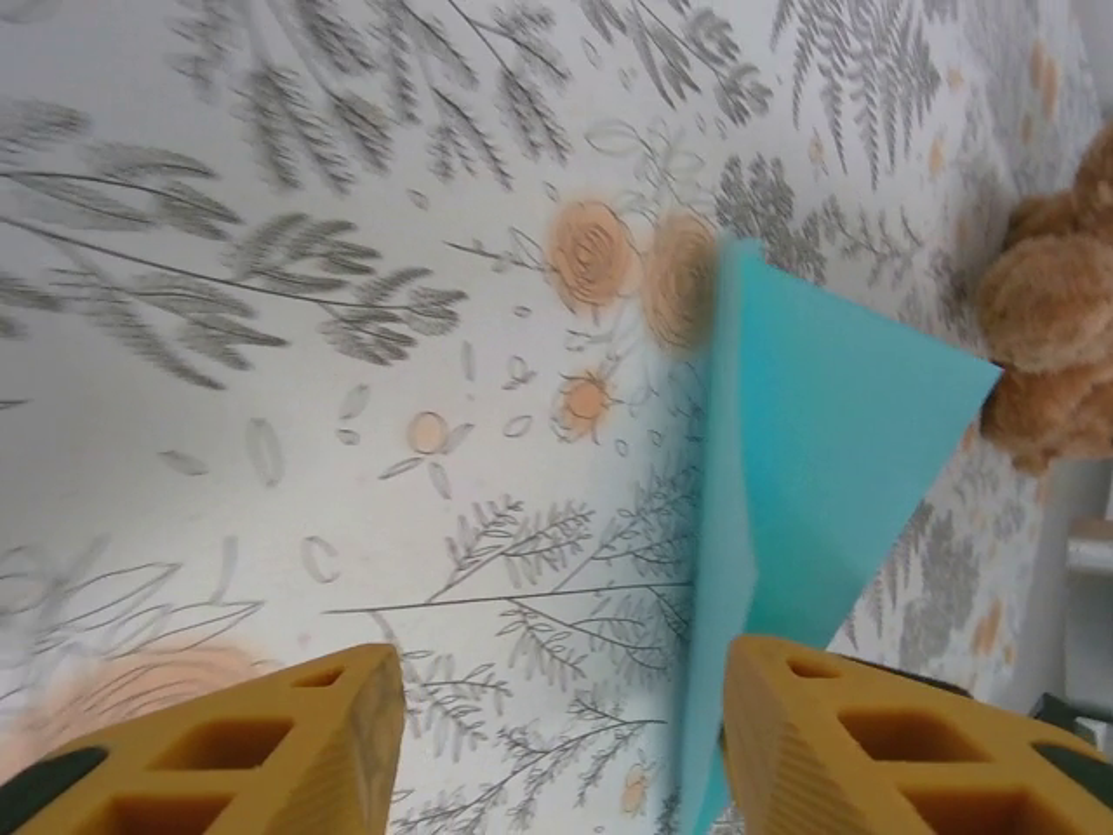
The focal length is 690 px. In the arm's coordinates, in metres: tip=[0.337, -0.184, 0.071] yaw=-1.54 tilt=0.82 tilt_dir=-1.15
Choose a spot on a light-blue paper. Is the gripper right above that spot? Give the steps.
Light-blue paper: at (840, 409)
Where the gripper would land: (343, 559)
Error right in the picture ≈ 0.123 m
Error up in the picture ≈ 0.019 m
Picture right, in the arm's axes = (cos(yaw), sin(yaw)) = (cos(-1.54), sin(-1.54)) = (0.031, -1.000)
Picture up, in the arm's axes = (-sin(yaw), cos(yaw)) = (1.000, 0.031)
Move = error right × picture right + error up × picture up = 0.123 × (0.031, -1.000) + 0.019 × (1.000, 0.031) = (0.023, -0.122) m
New position = tip + move = (0.337, -0.184) + (0.023, -0.122) = (0.360, -0.306) m
Distance to move = √(0.023² + (-0.122)²) = 0.124 m
Lined up (within 0.02 m)? 0.124 ≥ 0.02, so no
